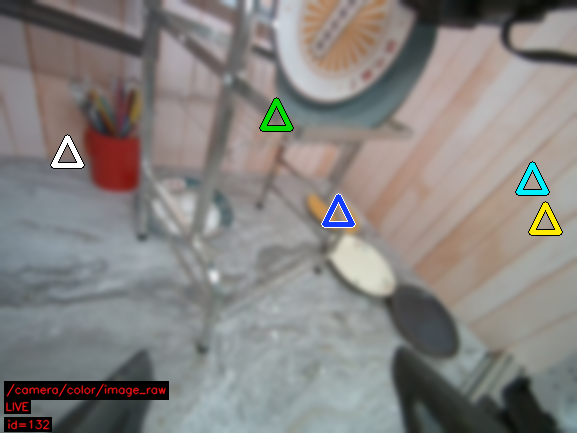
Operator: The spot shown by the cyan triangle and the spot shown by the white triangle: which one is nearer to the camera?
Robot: spot shown by the white triangle
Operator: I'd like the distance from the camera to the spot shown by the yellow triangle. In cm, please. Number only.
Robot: 62.2
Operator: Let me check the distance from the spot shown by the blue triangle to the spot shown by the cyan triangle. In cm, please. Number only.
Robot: 51.5
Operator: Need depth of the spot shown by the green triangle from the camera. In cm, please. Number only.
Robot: 18.9
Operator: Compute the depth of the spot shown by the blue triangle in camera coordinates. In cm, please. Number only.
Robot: 50.7
